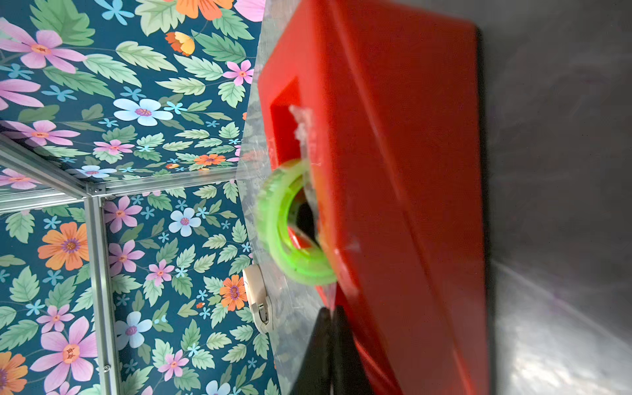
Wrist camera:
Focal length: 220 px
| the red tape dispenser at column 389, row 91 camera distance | 2.4 inches. |
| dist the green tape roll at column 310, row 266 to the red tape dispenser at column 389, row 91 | 2.1 inches. |
